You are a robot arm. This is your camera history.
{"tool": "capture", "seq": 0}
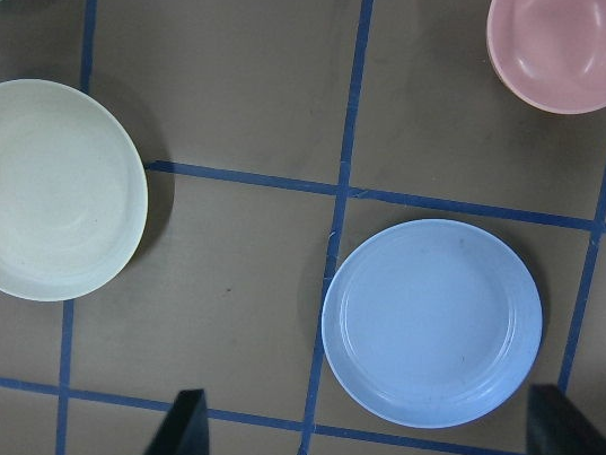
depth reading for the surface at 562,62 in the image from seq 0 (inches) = 17
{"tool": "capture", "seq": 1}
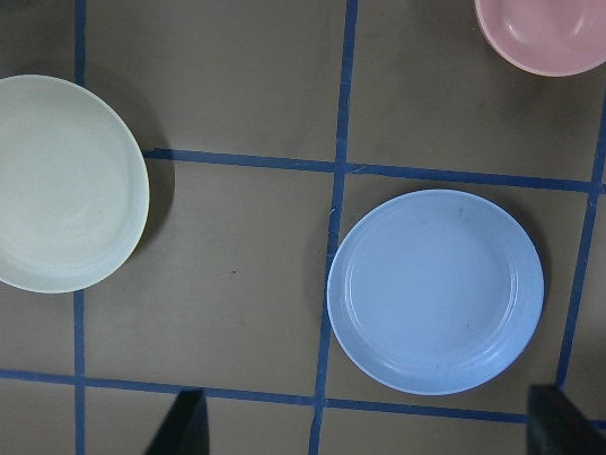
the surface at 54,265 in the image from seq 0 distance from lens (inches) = 20
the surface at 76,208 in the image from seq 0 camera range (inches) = 20
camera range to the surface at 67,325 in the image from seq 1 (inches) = 21
